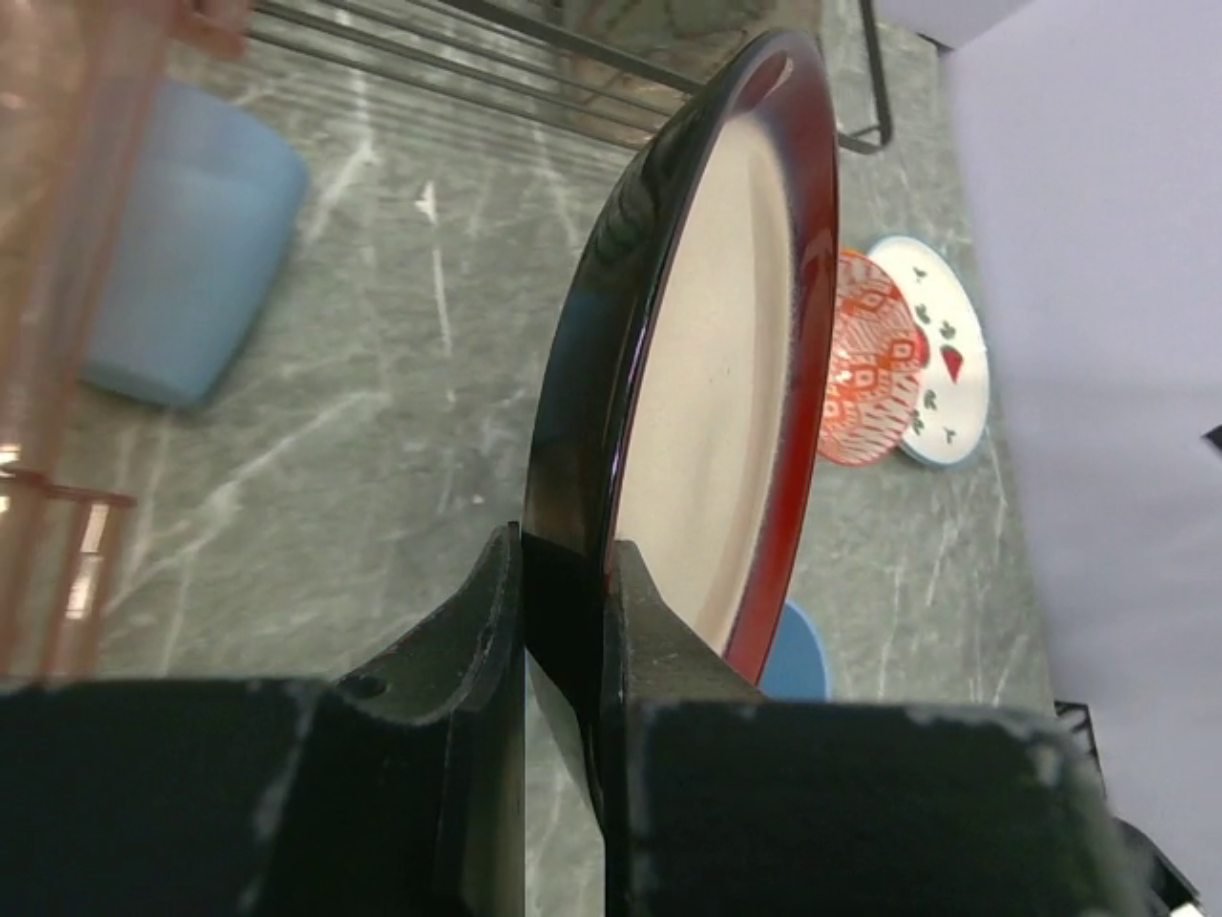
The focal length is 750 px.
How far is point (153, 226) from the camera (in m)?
0.259
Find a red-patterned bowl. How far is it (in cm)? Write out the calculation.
Pixel: (881, 352)
Edges: (865, 463), (886, 275)
Size in pixels = √((886 - 865)² + (463 - 275)²) = 189 px
Physical size ≈ 11.0 cm
Distance from the camera = focal length · physical size / size in pixels = 750 · 11.0 / 189 = 43.7 cm
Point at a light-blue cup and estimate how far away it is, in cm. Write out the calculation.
Pixel: (218, 182)
Edges: (157, 404), (239, 110)
Size in pixels = √((239 - 157)² + (404 - 110)²) = 305 px
Physical size ≈ 11.5 cm
Distance from the camera = focal length · physical size / size in pixels = 750 · 11.5 / 305 = 28.3 cm
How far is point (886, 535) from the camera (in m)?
0.600
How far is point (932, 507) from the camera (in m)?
0.644
